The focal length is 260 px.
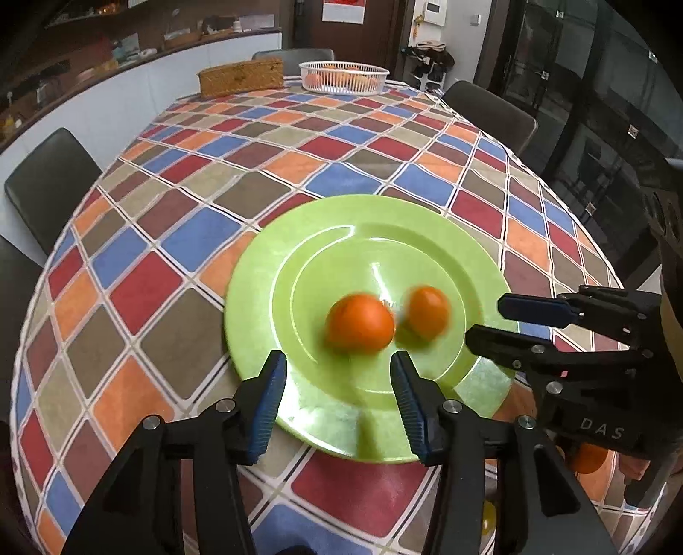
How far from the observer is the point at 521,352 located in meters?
0.10

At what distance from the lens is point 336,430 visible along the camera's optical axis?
0.415 ft

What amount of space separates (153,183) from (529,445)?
1.429 feet

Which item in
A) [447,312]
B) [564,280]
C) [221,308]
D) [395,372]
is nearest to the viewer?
[395,372]

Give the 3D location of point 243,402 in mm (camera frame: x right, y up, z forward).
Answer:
(-33, -38, 80)

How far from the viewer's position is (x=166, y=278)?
194mm

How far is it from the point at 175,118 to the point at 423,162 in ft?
1.97

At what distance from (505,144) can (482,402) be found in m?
0.61

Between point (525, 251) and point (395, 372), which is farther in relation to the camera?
point (525, 251)

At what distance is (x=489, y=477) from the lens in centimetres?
12.1

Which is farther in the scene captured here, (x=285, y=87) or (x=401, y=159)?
(x=285, y=87)

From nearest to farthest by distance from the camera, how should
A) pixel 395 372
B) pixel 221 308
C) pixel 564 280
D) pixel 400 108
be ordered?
pixel 395 372
pixel 221 308
pixel 564 280
pixel 400 108

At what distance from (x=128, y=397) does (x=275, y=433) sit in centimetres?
11.5

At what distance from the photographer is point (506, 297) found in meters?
0.15

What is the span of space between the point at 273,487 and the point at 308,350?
0.09 m

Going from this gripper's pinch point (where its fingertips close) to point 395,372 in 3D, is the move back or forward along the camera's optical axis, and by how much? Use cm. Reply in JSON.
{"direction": "back", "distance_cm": 2.4}

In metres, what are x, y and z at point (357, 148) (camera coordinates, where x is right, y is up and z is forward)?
(0.028, 0.206, 0.342)

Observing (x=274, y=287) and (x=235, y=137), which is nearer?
(x=274, y=287)

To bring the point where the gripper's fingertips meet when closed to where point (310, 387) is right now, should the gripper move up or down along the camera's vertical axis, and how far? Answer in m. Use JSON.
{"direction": "down", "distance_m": 0.021}

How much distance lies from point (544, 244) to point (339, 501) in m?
0.36

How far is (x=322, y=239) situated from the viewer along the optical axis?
0.21m

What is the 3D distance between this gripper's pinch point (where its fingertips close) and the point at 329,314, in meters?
0.04

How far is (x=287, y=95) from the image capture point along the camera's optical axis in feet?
1.73

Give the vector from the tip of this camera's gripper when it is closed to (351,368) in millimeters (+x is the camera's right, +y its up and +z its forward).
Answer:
(9, -14, 30)

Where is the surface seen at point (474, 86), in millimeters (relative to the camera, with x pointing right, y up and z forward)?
(402, 606, 523)

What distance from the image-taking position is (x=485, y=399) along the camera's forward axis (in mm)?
138

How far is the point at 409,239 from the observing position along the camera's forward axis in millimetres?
224
